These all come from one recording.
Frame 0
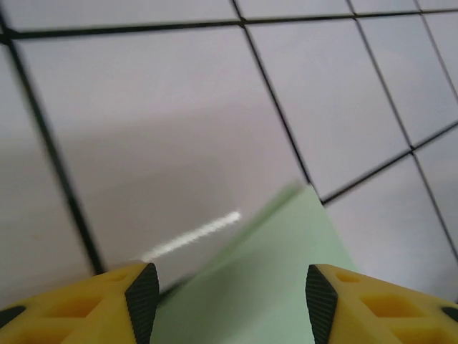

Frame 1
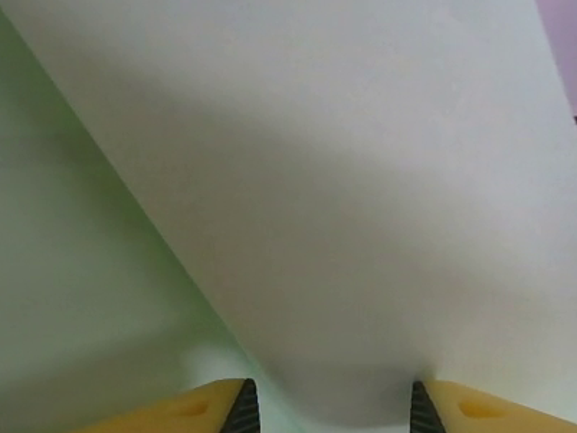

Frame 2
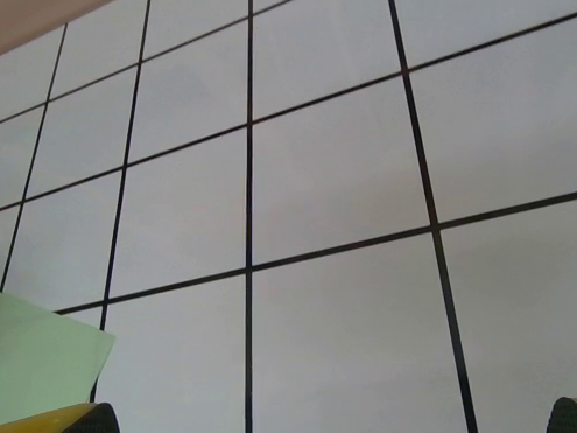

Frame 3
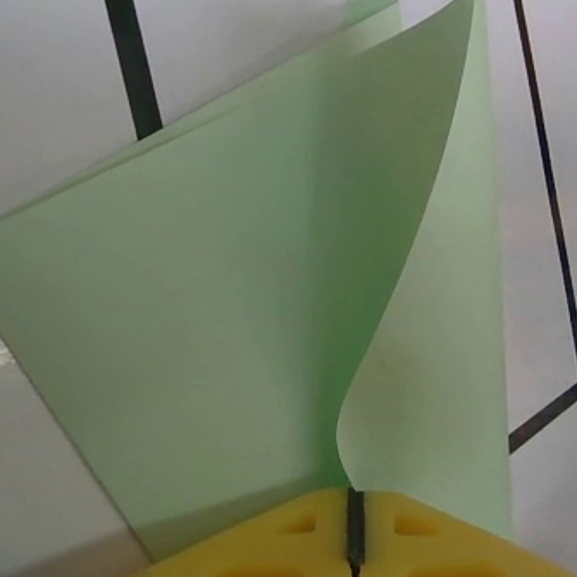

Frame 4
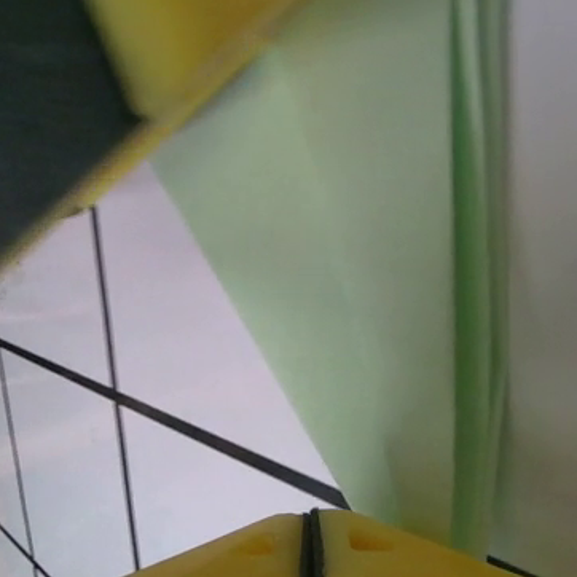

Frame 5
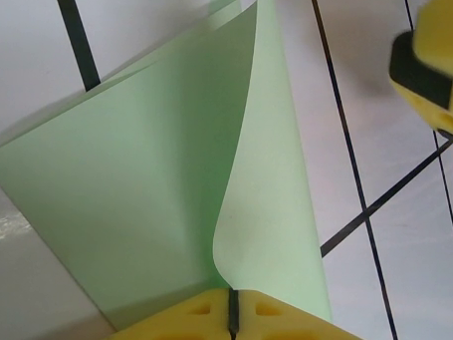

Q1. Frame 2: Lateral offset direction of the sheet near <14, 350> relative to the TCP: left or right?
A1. left

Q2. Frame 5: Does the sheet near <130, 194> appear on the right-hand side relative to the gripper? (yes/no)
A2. No

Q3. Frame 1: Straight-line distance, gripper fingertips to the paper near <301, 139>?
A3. Approximately 0.045 m.

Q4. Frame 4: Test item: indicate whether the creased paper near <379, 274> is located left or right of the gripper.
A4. Hmm, right.

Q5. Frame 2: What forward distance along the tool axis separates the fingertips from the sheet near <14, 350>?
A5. Close to 0.166 m.

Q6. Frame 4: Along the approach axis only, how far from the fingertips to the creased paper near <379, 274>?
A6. The creased paper near <379, 274>: 0.024 m.

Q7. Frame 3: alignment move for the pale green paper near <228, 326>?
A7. Just 0.017 m left and 0.026 m up.

